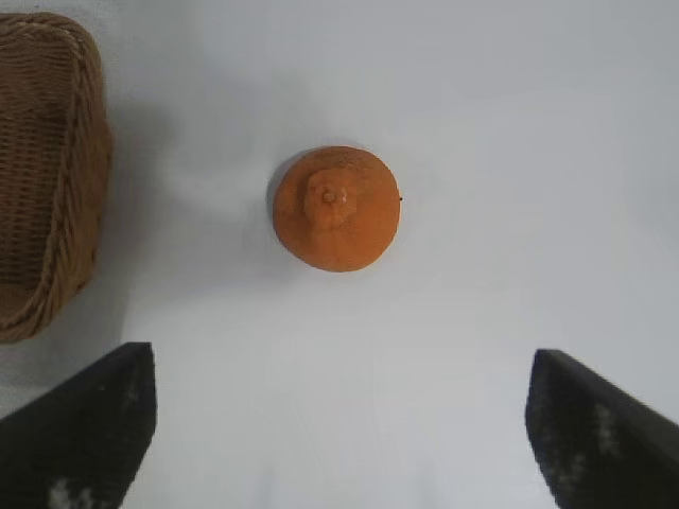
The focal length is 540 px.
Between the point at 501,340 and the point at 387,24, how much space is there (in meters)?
0.205

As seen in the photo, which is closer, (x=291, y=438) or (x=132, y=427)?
(x=132, y=427)

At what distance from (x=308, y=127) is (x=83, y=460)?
0.268 metres

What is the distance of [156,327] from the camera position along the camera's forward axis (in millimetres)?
329

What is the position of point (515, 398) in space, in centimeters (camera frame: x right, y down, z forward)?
(10.1, 9.1, 32.1)

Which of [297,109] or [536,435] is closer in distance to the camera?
[536,435]

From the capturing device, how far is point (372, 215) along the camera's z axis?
0.291 meters

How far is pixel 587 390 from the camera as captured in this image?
0.099 m

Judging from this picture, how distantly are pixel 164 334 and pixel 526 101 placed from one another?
0.856ft

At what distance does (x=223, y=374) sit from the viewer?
0.327 m

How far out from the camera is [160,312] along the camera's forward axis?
0.330m

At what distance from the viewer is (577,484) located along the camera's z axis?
0.102m

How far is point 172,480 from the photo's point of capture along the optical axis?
1.061 ft

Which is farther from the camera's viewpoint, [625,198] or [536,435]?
[625,198]

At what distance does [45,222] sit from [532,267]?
0.294 m

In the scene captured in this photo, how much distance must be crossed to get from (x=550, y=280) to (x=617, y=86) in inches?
4.93

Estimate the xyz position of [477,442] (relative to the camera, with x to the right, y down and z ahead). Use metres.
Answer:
(0.079, 0.117, 0.320)

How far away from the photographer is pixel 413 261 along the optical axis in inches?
12.91

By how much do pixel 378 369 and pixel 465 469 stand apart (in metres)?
0.076

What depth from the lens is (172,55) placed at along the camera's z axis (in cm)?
34.2

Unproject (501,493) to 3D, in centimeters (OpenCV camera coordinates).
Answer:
(9.2, 14.5, 31.8)
